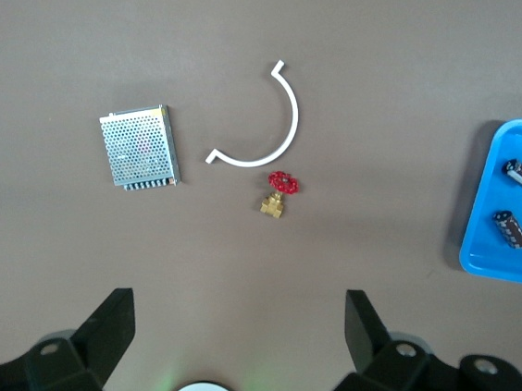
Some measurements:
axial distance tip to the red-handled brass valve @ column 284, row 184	0.406 metres
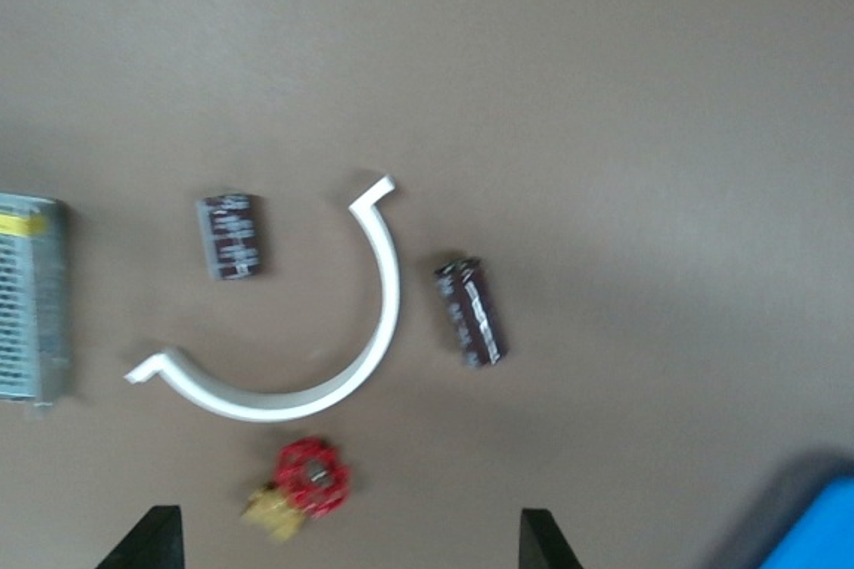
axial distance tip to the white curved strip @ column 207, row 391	0.194 metres
